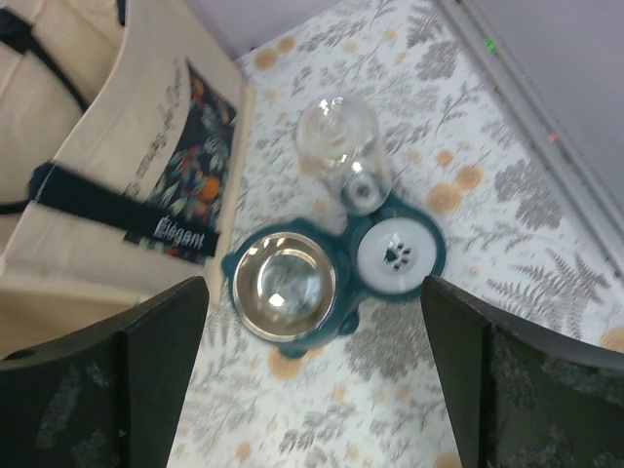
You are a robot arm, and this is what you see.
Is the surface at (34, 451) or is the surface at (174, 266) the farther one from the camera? surface at (174, 266)
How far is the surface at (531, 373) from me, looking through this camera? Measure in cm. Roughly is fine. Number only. 7
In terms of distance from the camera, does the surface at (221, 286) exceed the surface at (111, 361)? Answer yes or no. Yes
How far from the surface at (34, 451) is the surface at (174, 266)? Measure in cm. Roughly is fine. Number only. 42
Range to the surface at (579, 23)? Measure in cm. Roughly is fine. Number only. 38
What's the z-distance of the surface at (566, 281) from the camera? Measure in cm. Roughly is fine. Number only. 41
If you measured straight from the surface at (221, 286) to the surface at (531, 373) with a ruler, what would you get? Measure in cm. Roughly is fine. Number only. 48
